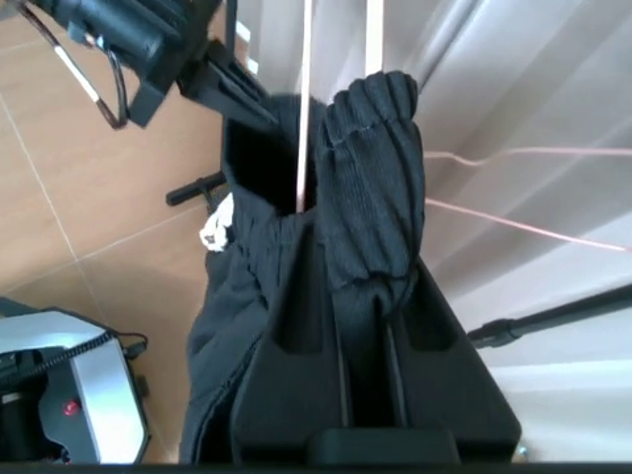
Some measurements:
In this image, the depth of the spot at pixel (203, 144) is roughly 1.42 metres.
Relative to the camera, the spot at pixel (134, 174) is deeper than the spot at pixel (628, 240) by 0.72 metres.
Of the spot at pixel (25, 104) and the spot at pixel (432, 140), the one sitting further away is the spot at pixel (25, 104).
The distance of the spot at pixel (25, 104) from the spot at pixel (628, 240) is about 1.61 metres.
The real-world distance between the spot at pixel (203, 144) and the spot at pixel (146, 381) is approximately 0.75 metres.
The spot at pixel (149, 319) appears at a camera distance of 1.20 metres.
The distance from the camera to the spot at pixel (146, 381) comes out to 1.15 metres.
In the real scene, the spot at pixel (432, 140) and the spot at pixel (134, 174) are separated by 0.93 metres, point to point.
